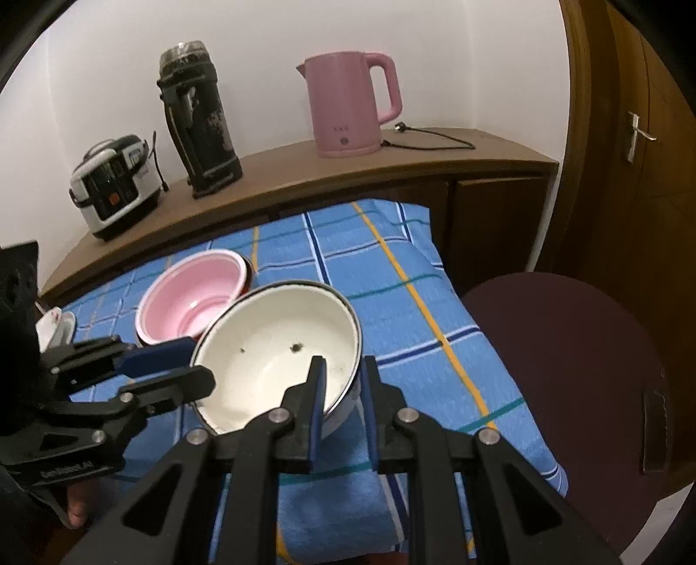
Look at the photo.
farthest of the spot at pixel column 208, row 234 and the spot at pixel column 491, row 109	spot at pixel column 491, row 109
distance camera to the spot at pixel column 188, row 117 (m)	0.337
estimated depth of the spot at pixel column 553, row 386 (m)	0.272
